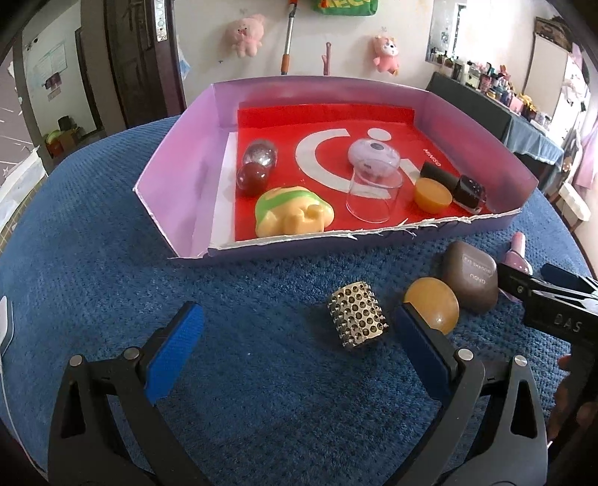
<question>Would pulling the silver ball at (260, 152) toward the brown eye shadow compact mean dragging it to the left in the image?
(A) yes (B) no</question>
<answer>(B) no</answer>
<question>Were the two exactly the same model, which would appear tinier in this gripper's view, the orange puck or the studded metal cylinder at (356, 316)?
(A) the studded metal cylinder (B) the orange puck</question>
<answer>(B) the orange puck</answer>
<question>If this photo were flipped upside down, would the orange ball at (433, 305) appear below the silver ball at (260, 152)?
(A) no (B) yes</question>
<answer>(A) no</answer>
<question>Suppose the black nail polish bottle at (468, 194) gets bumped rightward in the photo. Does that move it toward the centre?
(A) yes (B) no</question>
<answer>(B) no</answer>
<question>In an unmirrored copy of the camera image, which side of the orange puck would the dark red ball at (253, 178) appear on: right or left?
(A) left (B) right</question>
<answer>(A) left</answer>
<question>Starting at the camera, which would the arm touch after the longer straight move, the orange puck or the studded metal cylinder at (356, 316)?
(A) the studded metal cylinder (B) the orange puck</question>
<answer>(B) the orange puck</answer>
